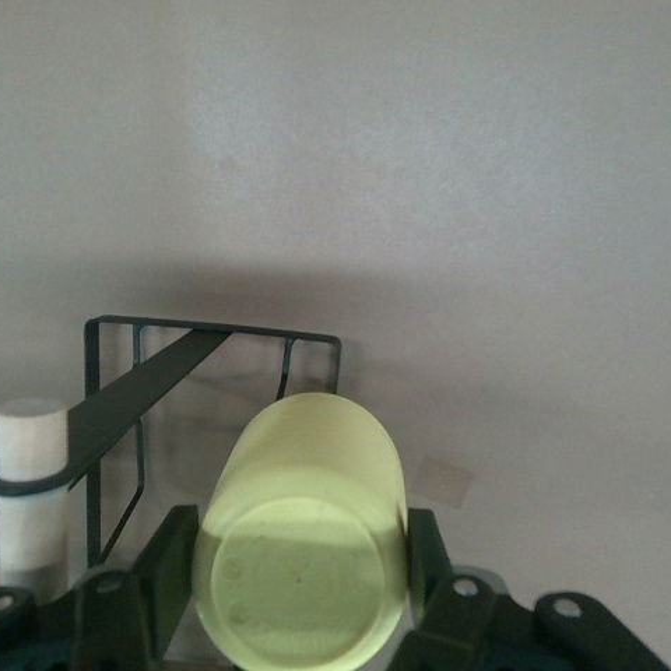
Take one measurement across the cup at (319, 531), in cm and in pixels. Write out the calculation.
Actual size ≈ 5.4 cm
Opposite edges: (199, 531), (407, 531)
Size in pixels = 407 - 199 = 208 px
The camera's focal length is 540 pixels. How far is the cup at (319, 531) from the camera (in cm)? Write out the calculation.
Distance = focal length * actual size / size in pixels = 540 * 5.4 / 208 = 14.0 cm
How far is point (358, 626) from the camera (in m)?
0.135
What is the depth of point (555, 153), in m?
0.262
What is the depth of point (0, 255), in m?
0.277
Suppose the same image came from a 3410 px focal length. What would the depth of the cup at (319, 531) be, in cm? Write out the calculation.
Distance = focal length * actual size / size in pixels = 3410 * 5.4 / 208 = 88.5 cm
